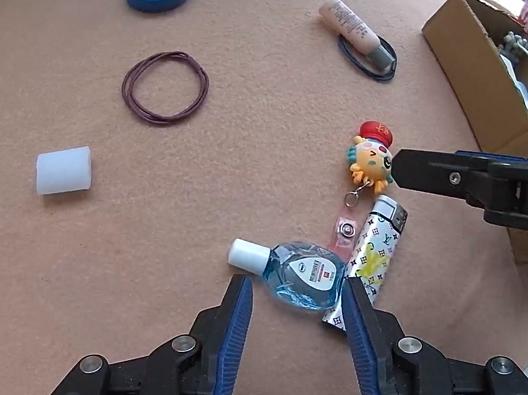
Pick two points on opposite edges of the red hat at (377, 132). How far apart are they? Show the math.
Physical span ≈ 2.2 cm
Opposite edges: (360, 126), (392, 138)
Span in the image = √((392 - 360)² + (138 - 126)²) = 34 px
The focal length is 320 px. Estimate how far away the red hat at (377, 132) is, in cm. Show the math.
Distance from the camera = focal length · physical span / span in the image = 320 · 2.2 / 34 = 20.7 cm
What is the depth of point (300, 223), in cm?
16.7
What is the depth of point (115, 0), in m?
0.170
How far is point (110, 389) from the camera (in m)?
0.060
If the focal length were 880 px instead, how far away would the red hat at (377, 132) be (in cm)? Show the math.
Distance from the camera = focal length · physical span / span in the image = 880 · 2.2 / 34 = 56.9 cm
